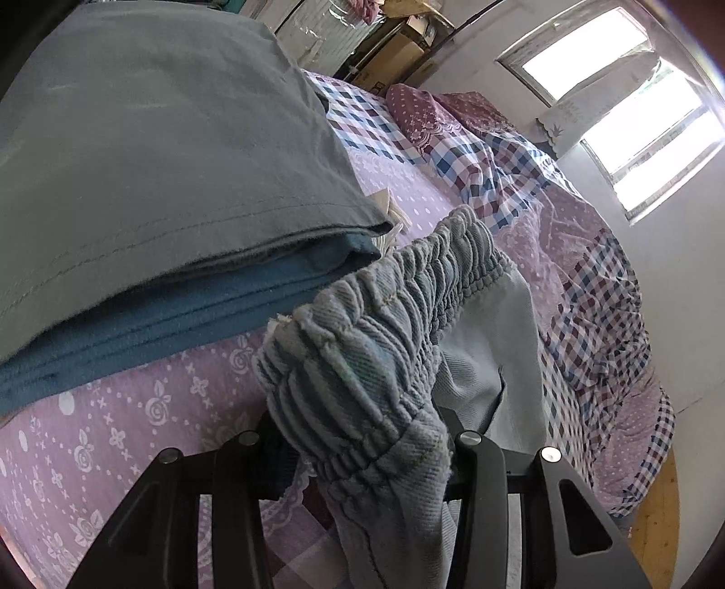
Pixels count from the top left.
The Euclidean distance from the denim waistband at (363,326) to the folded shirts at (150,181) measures 8.7 centimeters.
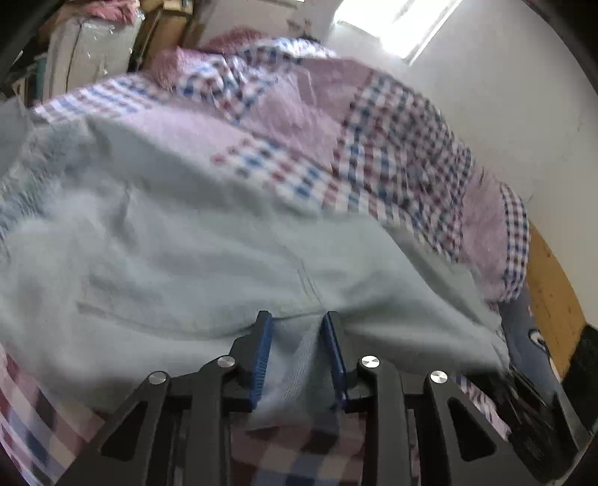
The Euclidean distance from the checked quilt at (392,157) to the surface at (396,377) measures 64.0 centimeters.
